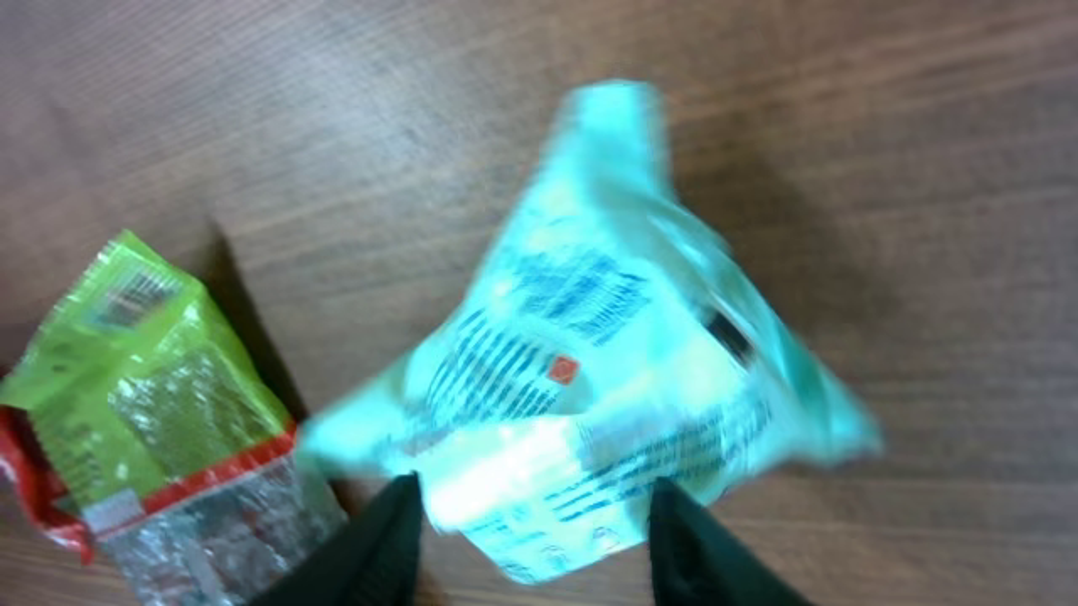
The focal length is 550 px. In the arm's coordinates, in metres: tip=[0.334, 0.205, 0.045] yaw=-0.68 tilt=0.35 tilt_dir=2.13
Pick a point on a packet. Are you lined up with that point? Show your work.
Packet: at (637, 372)
Where the gripper would land: (535, 496)
Gap right in the image: about 0.015 m
Gap up in the image: about 0.023 m
Image right, in the arm's axes = (cos(yaw), sin(yaw)) = (cos(-0.68), sin(-0.68)) = (0.778, -0.629)
Image up, in the arm's axes = (-sin(yaw), cos(yaw)) = (0.629, 0.778)
Move = gap right * image right + gap up * image up = 0.015 * (0.778, -0.629) + 0.023 * (0.629, 0.778) = (0.026, 0.008) m
Target = tip + move = (0.334, 0.205) + (0.026, 0.008) = (0.360, 0.213) m
Distance to move = sqrt(0.026^2 + 0.008^2) = 0.027 m
Lined up (within 0.02 m)? 0.027 >= 0.02, so no
